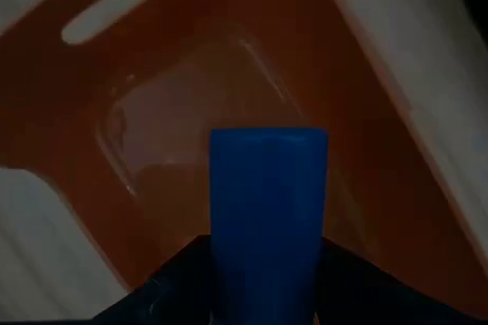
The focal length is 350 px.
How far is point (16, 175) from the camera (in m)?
0.158
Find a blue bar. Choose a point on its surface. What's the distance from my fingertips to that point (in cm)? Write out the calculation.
Where the fingertips would meet: at (264, 250), depth ≈ 10.9 cm
Blue bar: at (266, 159), depth ≈ 8.0 cm
Ahead = object depth - fingertip depth = 8.0 - 10.9 = -2.9 cm
Right of the fingertips ≈ -0.2 cm
Down from the fingertips ≈ -2.6 cm
Distance = sqrt(ahead^2 + right^2 + down^2) = sqrt((-2.9)^2 + (-0.2)^2 + (-2.6)^2) = 3.9 cm
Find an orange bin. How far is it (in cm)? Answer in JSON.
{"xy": [97, 111], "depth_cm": 14.4}
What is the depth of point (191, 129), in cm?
14.8
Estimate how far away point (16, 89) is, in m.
0.103
